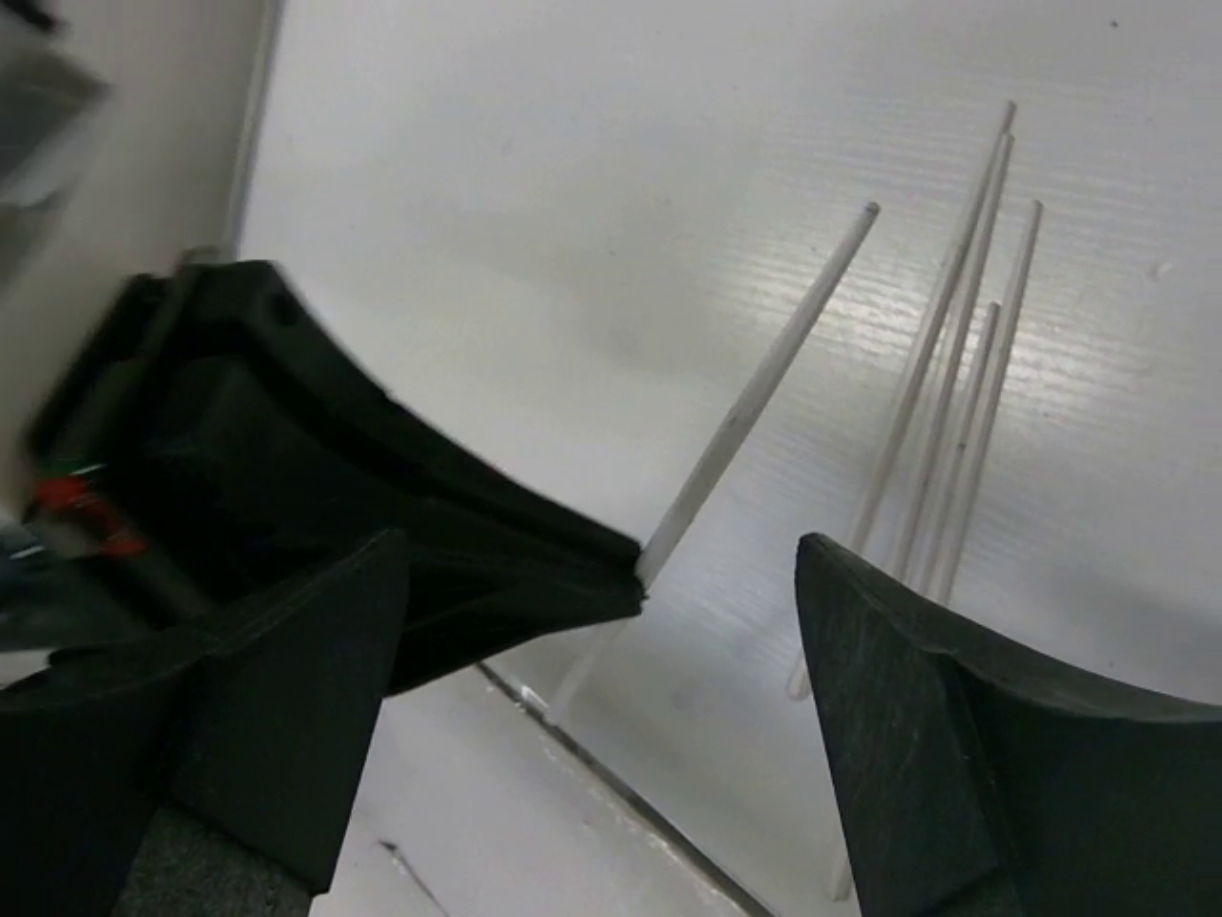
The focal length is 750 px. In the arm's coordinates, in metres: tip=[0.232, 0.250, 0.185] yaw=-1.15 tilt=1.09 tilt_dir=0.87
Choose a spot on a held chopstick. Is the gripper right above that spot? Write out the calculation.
Held chopstick: at (764, 392)
Spot straight below the gripper: (898, 523)
Error right in the picture ≈ -0.052 m
Error up in the picture ≈ 0.052 m
Picture right, in the arm's axes = (cos(yaw), sin(yaw)) = (cos(-1.15), sin(-1.15)) = (0.408, -0.913)
Picture up, in the arm's axes = (-sin(yaw), cos(yaw)) = (0.913, 0.408)
Move = error right × picture right + error up × picture up = -0.052 × (0.408, -0.913) + 0.052 × (0.913, 0.408) = (0.026, 0.069) m
New position = tip + move = (0.232, 0.250) + (0.026, 0.069) = (0.258, 0.319) m
Distance to move = √(0.026² + 0.069²) = 0.074 m
Lined up (within 0.02 m)? 0.074 ≥ 0.02, so no
